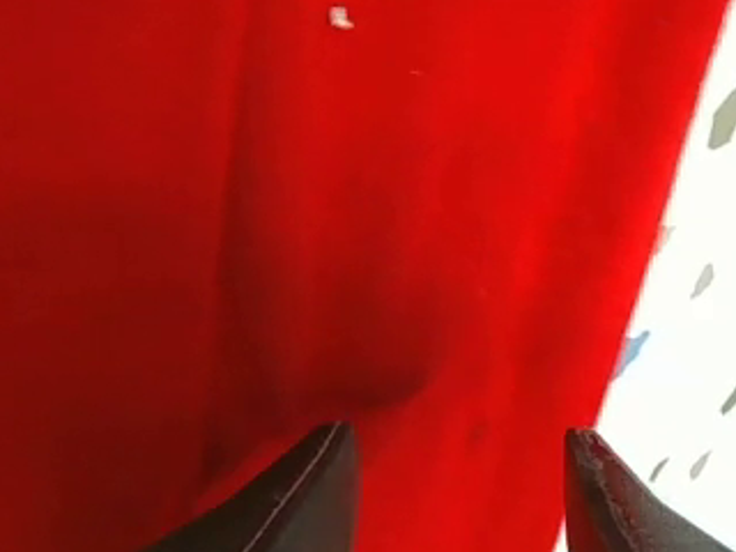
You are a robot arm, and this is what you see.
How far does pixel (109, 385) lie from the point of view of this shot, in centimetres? 13.5 cm
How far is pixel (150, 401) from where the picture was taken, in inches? 5.5 in
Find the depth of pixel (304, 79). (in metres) 0.133 m
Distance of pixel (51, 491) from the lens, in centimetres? 13.6 cm
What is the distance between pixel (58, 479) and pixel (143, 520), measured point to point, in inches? 0.7 in
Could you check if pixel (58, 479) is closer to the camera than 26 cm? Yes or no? yes
